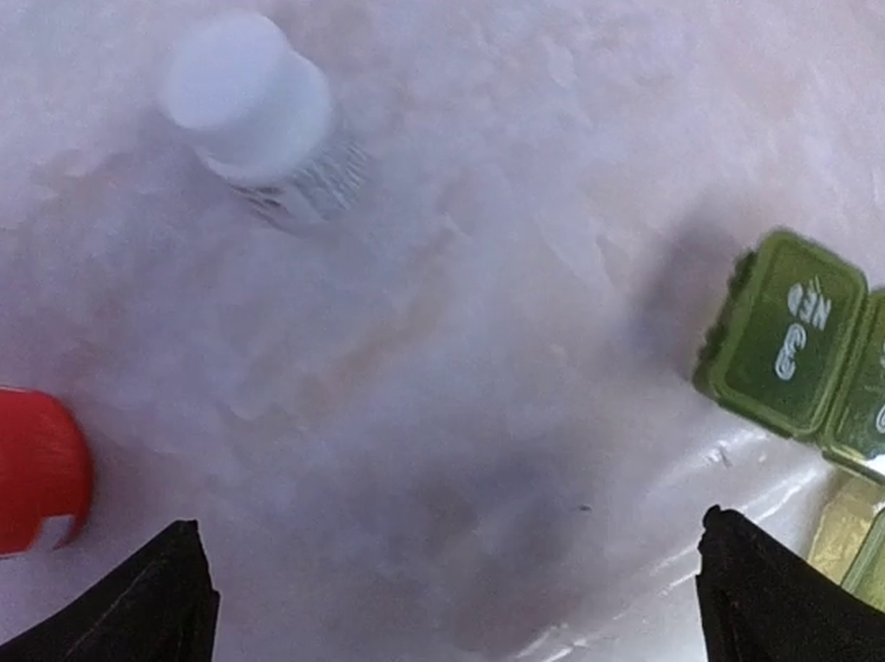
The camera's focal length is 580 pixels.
Would cropping away the left half of the photo leave the red bottle at (4, 455) in it? Answer in JSON. -> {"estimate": "no"}
In standard pixel coordinates, does the small white-capped bottle at (249, 101) have a larger x-coordinate than the red bottle at (4, 455)? Answer in JSON. -> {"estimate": "yes"}
